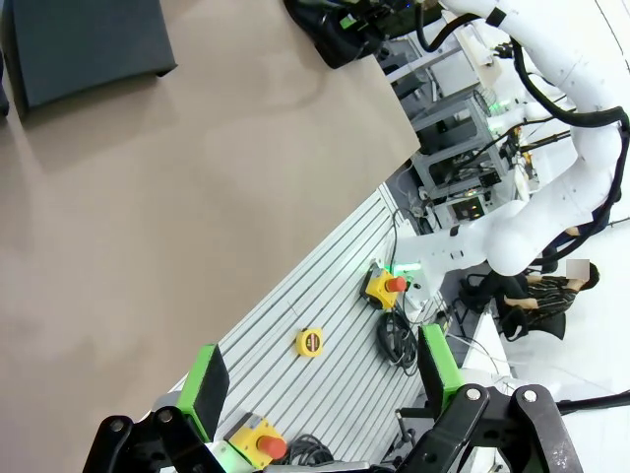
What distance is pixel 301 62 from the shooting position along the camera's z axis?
0.705m

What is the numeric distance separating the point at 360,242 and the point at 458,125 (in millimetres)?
2253

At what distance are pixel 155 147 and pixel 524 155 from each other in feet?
9.365

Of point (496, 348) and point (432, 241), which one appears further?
point (496, 348)

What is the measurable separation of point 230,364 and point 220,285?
20.9 centimetres

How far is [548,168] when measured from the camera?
8.093 ft

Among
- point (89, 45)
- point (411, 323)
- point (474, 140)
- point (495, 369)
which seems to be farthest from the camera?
point (474, 140)

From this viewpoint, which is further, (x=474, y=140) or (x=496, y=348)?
(x=474, y=140)

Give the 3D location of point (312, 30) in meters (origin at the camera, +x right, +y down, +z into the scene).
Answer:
(-0.005, -0.482, 0.718)

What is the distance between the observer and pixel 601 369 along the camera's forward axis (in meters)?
2.165

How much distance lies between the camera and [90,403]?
0.326 m

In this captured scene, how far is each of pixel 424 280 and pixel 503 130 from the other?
1.882 m

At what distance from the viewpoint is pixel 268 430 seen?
0.568m

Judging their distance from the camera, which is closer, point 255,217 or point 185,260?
point 185,260

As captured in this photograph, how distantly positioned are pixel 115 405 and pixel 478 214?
9.978 feet

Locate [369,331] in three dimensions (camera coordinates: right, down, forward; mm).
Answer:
(141, 228, 893)

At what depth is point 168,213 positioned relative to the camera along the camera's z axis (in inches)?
17.72

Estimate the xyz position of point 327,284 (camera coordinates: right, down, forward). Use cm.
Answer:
(2.9, 9.6, 82.4)

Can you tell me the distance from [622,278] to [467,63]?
263.1 centimetres

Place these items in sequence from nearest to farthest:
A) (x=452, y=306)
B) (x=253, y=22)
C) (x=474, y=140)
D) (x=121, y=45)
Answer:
(x=121, y=45), (x=253, y=22), (x=474, y=140), (x=452, y=306)

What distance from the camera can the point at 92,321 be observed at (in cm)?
35.3

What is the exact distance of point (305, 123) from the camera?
67.3 cm

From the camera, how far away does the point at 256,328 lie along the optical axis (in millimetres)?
670
